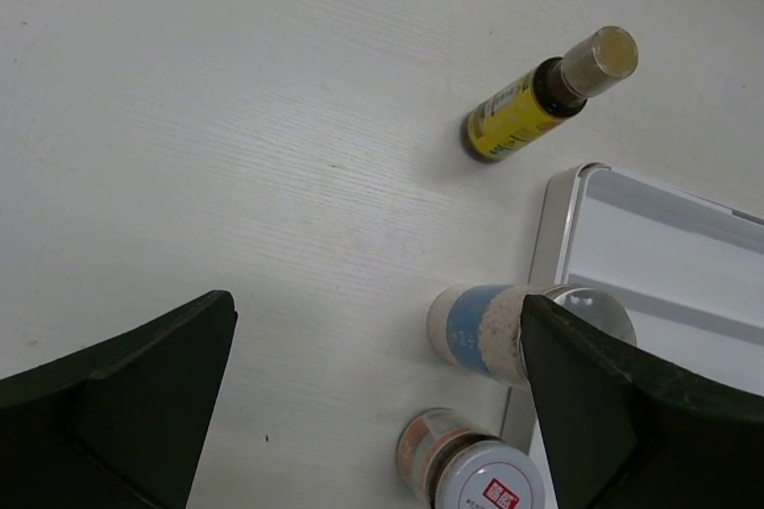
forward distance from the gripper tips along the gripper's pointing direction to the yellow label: 7.4 in
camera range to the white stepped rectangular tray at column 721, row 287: 17.4 in
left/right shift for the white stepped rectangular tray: 11.3 in to the right
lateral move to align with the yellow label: 3.1 in to the right
